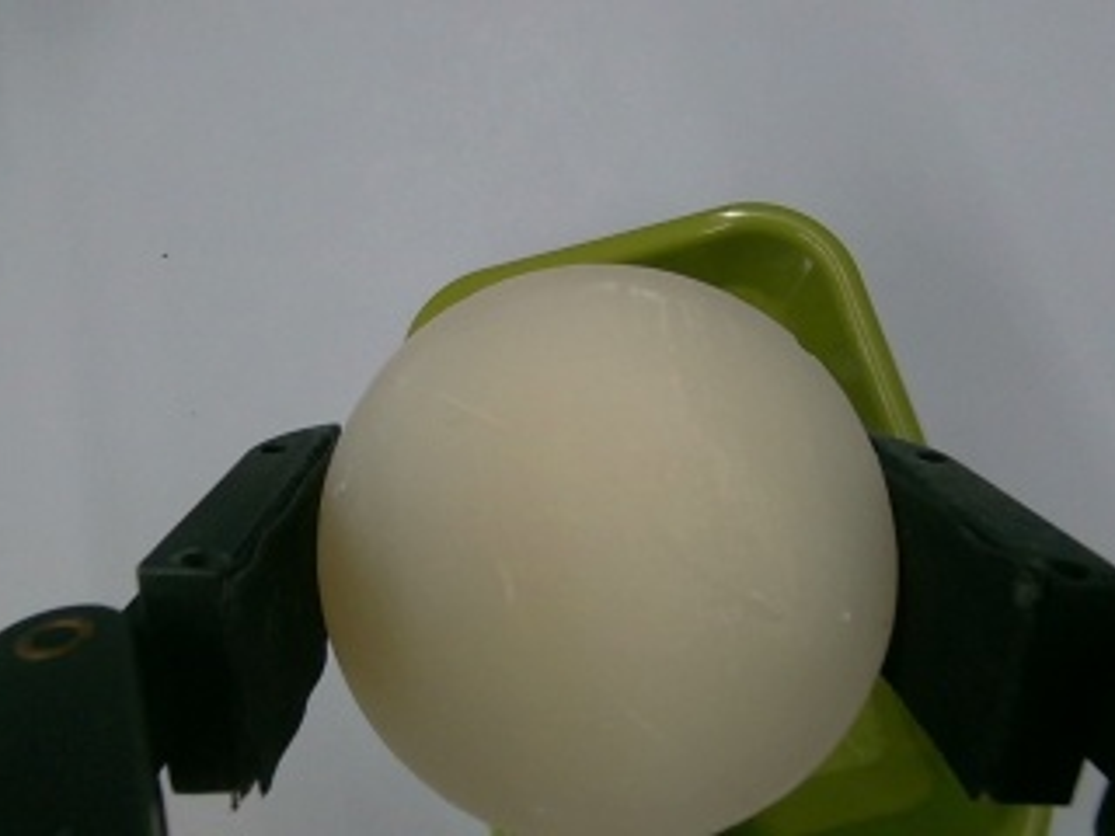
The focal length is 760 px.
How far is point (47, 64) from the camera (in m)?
0.225
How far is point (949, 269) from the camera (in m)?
0.180
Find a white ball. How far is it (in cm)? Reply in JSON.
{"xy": [611, 534], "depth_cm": 7.3}
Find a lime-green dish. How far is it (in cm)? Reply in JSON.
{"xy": [754, 249], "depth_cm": 15.3}
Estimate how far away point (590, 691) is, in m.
0.074
